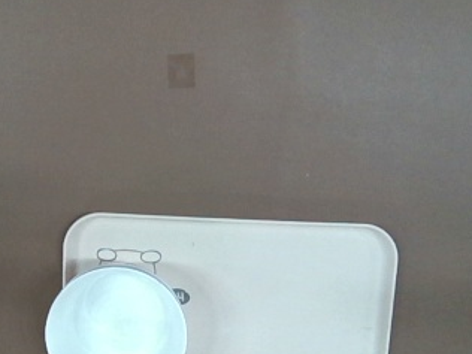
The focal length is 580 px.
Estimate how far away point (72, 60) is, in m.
0.510
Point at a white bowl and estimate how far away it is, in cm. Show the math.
Position in the image: (115, 335)
Endpoints: (45, 334), (185, 334)
Size in pixels = 185 − 45 = 140 px
Physical size ≈ 11.8 cm
Distance from the camera = focal length × physical size / size in pixels = 580 × 11.8 / 140 = 48.9 cm
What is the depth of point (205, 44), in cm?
50.9
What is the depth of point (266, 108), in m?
0.517
